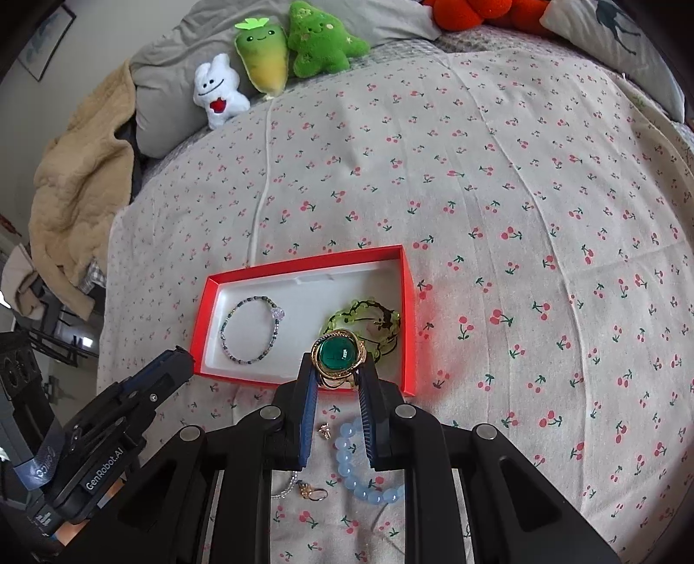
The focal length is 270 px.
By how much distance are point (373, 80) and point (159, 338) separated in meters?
0.475

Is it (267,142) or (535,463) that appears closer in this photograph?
(535,463)

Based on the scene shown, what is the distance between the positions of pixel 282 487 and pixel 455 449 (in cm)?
18.6

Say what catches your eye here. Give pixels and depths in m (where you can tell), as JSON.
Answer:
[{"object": "blue bead bracelet", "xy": [347, 467]}, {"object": "red box", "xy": [410, 303]}, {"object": "bed", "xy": [521, 195], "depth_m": 0.192}]

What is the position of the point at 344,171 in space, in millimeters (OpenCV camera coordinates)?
(5, -138, 282)

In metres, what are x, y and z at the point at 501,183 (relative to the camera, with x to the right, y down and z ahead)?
(0.155, -0.104, 0.206)

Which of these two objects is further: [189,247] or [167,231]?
[167,231]

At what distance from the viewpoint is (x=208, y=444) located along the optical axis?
0.064 m

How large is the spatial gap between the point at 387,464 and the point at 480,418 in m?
0.122

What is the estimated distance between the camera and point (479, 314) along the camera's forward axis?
178mm

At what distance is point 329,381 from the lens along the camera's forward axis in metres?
0.110

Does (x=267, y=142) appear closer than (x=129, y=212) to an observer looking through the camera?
Yes

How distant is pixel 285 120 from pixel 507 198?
1.070 ft

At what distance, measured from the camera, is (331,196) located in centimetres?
26.5

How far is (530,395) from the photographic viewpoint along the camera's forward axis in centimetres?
13.8

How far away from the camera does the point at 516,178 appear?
201mm

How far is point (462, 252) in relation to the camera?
20.2 centimetres

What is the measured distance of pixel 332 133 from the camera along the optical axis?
0.990 feet
